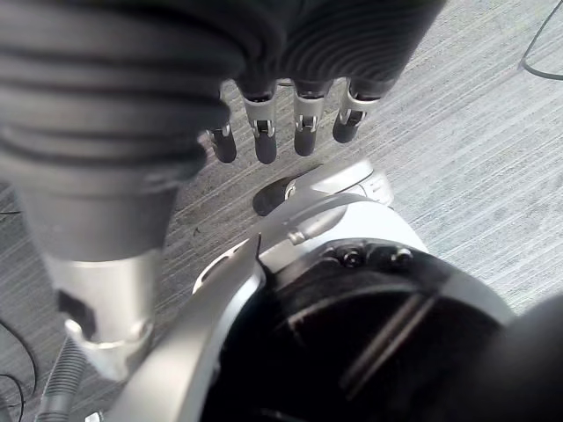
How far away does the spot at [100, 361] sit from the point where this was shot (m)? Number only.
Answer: 0.073
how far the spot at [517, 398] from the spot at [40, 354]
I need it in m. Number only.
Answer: 0.941
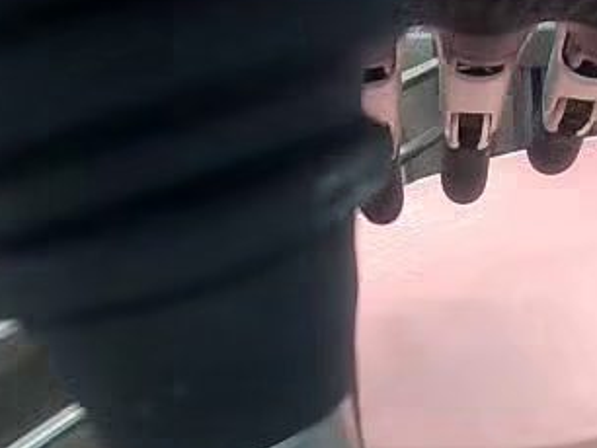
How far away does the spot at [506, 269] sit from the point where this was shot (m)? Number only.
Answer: 0.224
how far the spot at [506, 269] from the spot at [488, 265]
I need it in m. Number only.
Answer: 0.007
